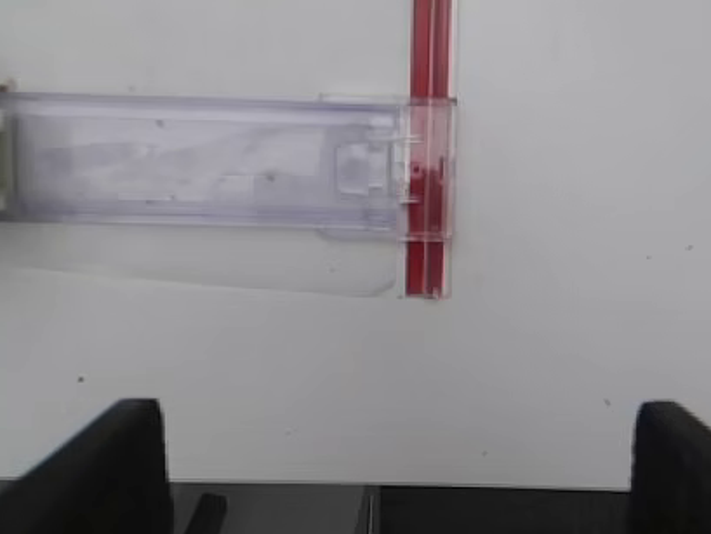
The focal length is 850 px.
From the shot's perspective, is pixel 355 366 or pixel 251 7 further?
pixel 355 366

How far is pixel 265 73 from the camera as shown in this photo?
0.225 metres

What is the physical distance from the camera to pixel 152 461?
11.3cm

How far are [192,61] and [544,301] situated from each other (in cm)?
11.6

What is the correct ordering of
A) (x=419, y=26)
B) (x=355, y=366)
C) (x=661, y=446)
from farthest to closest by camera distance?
(x=355, y=366) → (x=419, y=26) → (x=661, y=446)

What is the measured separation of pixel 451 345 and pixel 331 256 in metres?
0.042

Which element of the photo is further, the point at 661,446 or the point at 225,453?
the point at 225,453

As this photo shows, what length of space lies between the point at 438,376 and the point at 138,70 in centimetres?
11.7

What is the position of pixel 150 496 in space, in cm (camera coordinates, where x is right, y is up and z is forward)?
(-2.7, -3.0, 11.4)

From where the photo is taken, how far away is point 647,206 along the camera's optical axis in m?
0.231

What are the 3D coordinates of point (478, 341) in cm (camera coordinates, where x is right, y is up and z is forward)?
(3.5, -2.1, 24.0)

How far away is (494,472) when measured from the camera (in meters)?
0.248

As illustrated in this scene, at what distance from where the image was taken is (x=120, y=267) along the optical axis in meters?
0.238

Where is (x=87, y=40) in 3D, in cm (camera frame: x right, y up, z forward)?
(-7.0, 5.9, 22.5)

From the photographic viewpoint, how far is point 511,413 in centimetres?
24.4

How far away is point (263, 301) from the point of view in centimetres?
23.9

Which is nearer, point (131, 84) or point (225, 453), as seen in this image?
point (131, 84)

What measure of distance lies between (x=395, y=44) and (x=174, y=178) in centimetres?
6.9

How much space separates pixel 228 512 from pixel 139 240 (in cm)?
8.7

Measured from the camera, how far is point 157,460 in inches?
4.58

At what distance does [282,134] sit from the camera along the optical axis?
8.99 inches

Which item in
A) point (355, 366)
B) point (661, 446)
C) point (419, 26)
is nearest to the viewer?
point (661, 446)

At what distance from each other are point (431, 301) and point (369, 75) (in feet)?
0.213
